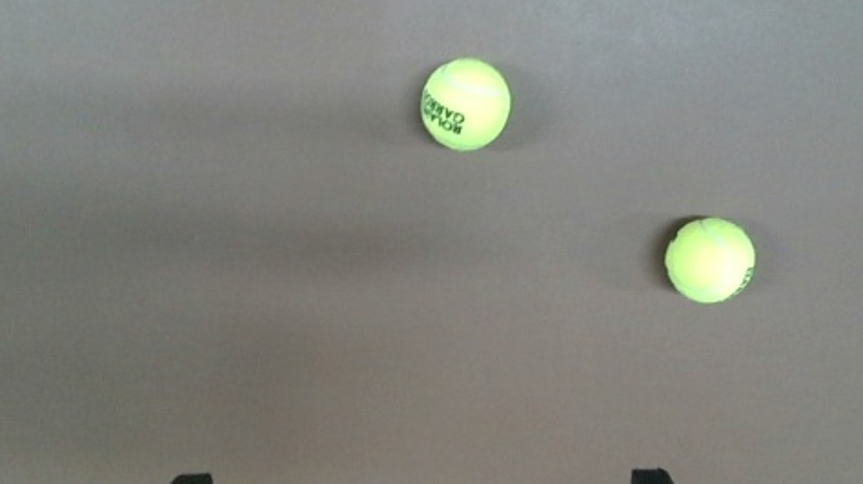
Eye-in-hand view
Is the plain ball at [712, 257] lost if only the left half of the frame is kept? yes
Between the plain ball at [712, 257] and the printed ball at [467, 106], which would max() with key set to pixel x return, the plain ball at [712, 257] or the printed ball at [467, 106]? the plain ball
